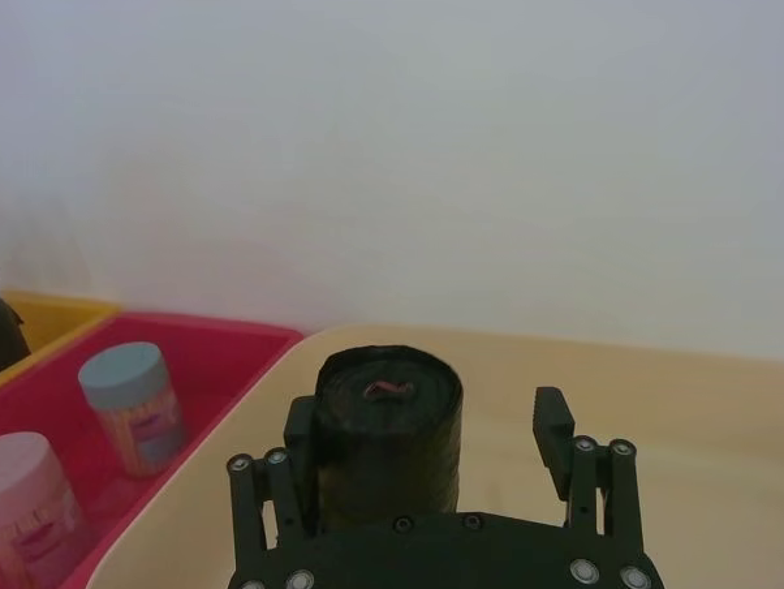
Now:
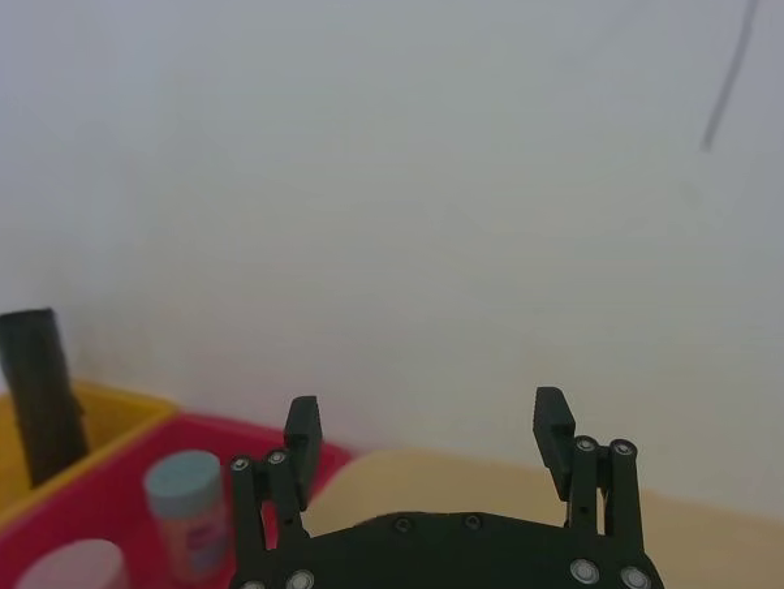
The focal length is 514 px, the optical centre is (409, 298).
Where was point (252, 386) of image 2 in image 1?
[192, 275]
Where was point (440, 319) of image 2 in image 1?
[380, 173]
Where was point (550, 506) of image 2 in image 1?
[513, 365]
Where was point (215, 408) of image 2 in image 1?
[159, 304]
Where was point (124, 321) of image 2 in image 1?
[45, 219]
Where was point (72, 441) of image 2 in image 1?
[8, 350]
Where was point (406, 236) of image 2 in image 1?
[331, 76]
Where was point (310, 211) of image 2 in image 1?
[220, 60]
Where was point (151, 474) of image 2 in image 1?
[86, 367]
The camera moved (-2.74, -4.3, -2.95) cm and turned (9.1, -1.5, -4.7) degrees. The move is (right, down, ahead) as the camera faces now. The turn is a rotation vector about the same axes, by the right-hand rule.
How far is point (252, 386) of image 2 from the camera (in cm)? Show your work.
Same point in image 1: (192, 275)
Lens distortion: small
Without the rotation = (192, 275) rotated by (-9.1, 1.5, 4.7) degrees = (206, 340)
Parallax in x = 206 - 252 = -46 px
Pixels from centre = 206 - 409 = -203 px
Depth = (focal length · move right - pixels from centre · move ahead) / parallax = (514 · (-2.74) - (-203) · (-2.95)) / (-46) = (-1408.36 - 598.85) / (-46) = -2007.21 / (-46) = 43.6 cm
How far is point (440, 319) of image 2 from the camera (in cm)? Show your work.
Same point in image 1: (380, 173)
Lens distortion: small
Without the rotation = (380, 173) rotated by (-9.1, 1.5, 4.7) degrees = (401, 256)
Parallax in y = 256 - 319 = -63 px
Pixels from centre = 256 - 298 = -42 px
Depth = (focal length · move down - pixels from centre · move ahead) / parallax = (514 · (-4.3) - (-42) · (-2.95)) / (-63) = (-2210.2 - 123.9) / (-63) = -2334.1 / (-63) = 37.0 cm
